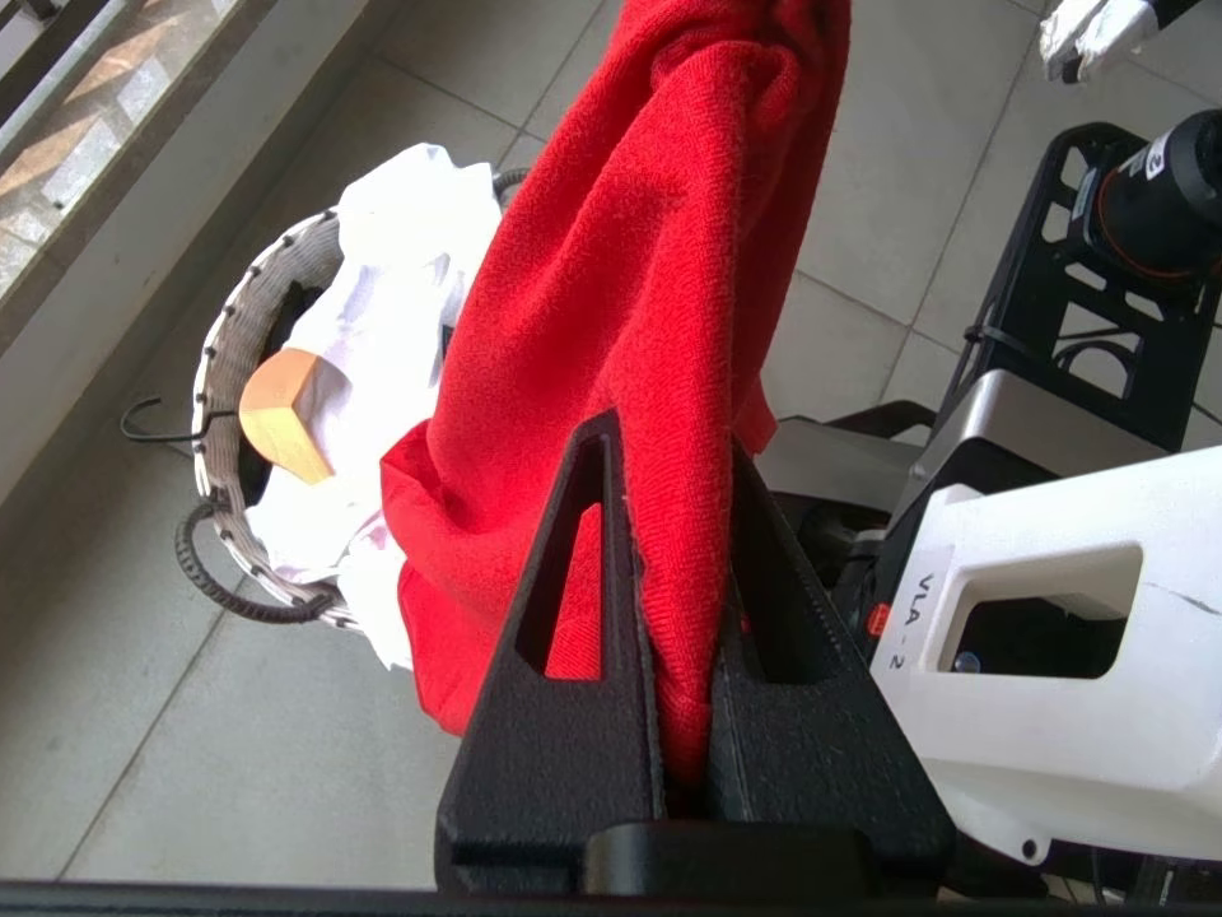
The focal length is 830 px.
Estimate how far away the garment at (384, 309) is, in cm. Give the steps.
Actual size ≈ 38.0 cm
Edge pixels: (330, 579), (417, 146)
Size in pixels = sqrt((417 - 330)^2 + (579 - 146)^2) = 442 px
Depth = focal length * actual size / size in pixels = 830 * 38.0 / 442 = 71.4 cm
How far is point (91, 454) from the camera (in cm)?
100.6
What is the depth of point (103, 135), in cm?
79.5
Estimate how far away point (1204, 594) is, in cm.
30.0
